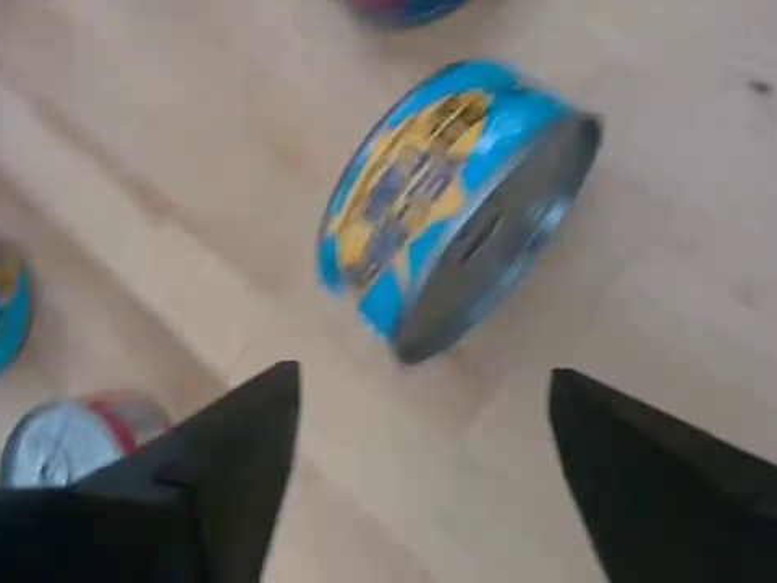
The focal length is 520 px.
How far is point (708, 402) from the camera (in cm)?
16.6
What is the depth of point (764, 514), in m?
0.055
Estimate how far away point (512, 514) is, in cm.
18.8
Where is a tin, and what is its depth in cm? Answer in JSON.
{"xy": [460, 204], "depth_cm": 11.2}
